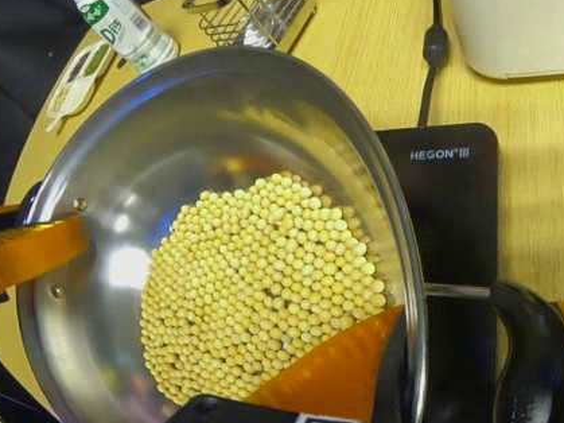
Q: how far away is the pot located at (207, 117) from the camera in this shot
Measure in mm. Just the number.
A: 238
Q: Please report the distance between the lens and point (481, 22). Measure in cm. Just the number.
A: 20.9
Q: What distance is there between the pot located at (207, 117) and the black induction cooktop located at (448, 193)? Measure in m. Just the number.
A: 0.139
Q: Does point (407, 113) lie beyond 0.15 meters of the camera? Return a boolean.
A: True
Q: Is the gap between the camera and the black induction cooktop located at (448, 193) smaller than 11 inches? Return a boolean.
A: True
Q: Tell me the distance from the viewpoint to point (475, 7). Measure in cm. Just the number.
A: 19.9
